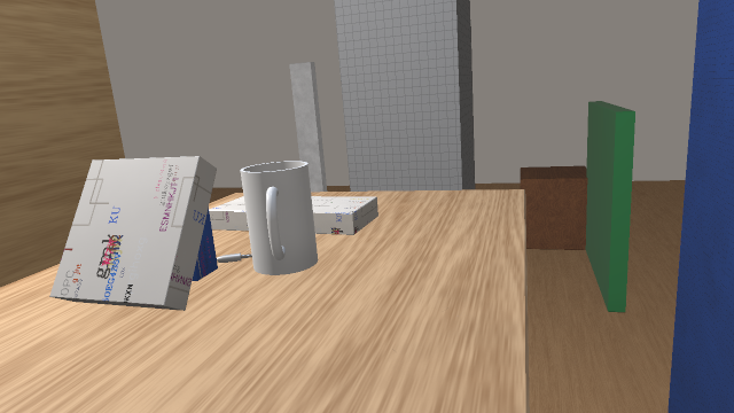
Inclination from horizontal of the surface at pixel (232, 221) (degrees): 90
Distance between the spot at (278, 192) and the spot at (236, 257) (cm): 11.6
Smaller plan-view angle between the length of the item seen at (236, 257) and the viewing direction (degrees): 82
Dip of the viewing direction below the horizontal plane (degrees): 13
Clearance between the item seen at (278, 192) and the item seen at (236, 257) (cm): 0.7
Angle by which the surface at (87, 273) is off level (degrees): 56
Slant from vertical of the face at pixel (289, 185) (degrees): 0
